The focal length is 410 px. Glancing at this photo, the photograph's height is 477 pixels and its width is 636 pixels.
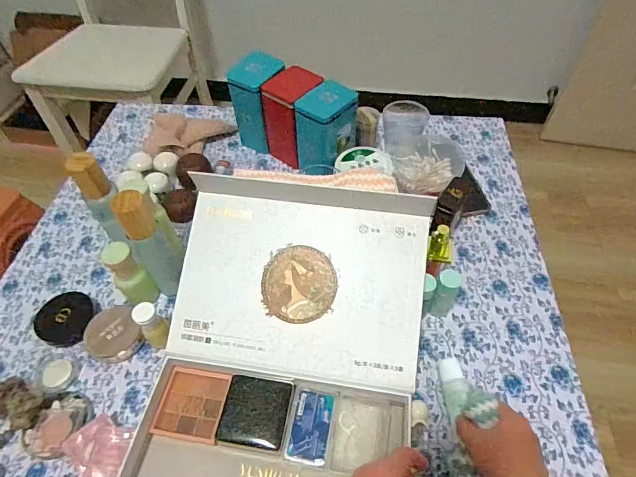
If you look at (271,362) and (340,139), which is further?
(340,139)

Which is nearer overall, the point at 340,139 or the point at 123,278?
the point at 123,278

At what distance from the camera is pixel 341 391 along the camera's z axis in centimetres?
45.5

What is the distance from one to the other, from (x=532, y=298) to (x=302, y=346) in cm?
32.9

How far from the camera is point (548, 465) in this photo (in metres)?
0.438

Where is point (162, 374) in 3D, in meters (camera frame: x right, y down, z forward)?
(-0.175, 0.153, 0.460)

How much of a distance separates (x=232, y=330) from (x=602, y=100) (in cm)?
164.8

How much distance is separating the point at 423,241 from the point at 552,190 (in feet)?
4.048

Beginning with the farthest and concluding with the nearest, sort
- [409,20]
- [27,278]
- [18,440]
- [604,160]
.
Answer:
1. [409,20]
2. [604,160]
3. [27,278]
4. [18,440]

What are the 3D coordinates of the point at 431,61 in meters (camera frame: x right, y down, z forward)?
(0.537, -0.840, 1.941)

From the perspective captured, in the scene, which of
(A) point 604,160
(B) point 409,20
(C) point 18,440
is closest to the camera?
(C) point 18,440

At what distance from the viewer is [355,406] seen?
1.456 feet

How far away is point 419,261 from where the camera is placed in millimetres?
470

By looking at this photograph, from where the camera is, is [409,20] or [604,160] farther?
[409,20]

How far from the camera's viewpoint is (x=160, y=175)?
66.0cm

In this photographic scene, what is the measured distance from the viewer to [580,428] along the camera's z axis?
18.01 inches

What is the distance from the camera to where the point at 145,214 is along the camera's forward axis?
0.454 m

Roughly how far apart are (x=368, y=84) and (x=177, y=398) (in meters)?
1.981

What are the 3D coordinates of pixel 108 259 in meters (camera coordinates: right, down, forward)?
(-0.248, 0.025, 0.485)

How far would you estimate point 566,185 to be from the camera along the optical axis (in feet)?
4.777

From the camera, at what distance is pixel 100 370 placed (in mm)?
503

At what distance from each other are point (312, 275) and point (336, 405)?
145mm

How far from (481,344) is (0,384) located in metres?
0.577
